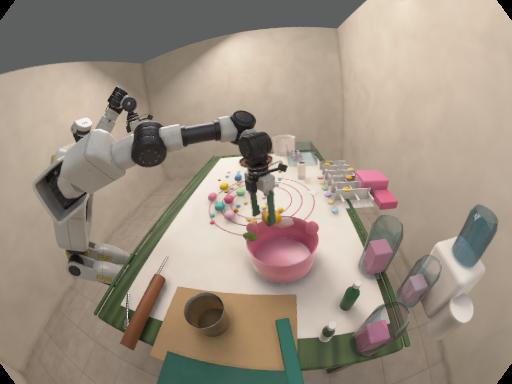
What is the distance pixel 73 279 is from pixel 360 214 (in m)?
3.650

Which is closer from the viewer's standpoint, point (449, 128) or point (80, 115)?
point (449, 128)

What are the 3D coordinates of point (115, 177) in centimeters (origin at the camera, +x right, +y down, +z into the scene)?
(-40.7, -4.2, 43.0)

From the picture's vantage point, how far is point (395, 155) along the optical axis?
4.750 feet

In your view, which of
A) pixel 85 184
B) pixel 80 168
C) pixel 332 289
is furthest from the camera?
pixel 332 289

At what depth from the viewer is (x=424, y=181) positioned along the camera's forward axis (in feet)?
3.402

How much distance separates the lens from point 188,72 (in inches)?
104.39

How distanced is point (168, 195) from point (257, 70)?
2.603 m

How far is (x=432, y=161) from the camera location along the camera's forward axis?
91.7 centimetres

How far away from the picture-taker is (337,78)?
2.475 metres

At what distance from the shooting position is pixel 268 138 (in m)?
0.503

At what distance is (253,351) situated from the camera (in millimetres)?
383

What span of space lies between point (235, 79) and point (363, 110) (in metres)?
2.048

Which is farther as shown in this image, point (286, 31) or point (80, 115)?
point (286, 31)

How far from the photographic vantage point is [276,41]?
228.9 cm

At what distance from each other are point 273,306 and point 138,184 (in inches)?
125.72

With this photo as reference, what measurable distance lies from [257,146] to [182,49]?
3356 millimetres

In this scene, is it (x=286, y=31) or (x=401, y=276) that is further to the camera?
(x=286, y=31)

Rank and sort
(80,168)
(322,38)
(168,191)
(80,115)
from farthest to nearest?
(168,191)
(322,38)
(80,115)
(80,168)

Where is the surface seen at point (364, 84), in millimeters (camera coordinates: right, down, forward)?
(1378, -1366, 1800)

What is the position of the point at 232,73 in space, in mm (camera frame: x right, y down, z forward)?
(-390, -1968, 2634)

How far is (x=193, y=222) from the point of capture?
0.968 meters

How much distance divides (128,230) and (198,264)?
219.4cm
